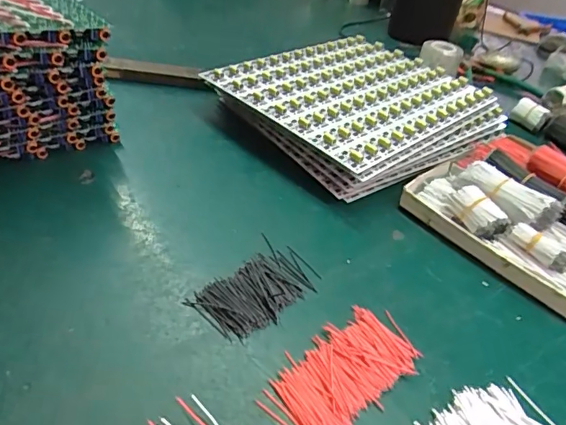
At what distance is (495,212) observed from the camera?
1.351 feet

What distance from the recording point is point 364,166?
425 millimetres

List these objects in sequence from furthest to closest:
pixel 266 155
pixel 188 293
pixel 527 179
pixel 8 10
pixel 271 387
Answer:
pixel 266 155
pixel 527 179
pixel 8 10
pixel 188 293
pixel 271 387

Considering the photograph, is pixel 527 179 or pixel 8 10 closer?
pixel 8 10

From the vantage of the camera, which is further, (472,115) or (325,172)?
(472,115)

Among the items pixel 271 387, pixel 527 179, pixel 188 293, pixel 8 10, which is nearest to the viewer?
pixel 271 387

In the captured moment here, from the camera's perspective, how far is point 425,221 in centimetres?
43.6

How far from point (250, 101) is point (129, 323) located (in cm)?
26.9

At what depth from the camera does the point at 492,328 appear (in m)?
0.352

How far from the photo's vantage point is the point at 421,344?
33.7 centimetres

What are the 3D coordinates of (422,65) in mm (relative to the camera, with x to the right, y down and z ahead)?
(185, -195, 615)

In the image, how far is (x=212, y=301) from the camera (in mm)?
340

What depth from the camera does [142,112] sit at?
1.825ft

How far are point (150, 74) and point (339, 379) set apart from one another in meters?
0.464

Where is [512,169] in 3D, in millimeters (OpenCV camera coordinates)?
(225, -42, 455)

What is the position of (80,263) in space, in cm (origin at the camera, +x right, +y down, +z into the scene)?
(-15.9, 4.0, 36.2)

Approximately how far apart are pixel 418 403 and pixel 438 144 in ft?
0.958

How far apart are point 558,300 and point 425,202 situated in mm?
138

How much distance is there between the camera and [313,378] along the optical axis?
301 millimetres

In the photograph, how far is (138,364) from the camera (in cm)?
30.0

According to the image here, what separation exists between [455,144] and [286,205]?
0.219 meters

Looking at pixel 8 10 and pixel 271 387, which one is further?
pixel 8 10

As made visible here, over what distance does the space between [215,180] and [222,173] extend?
14mm
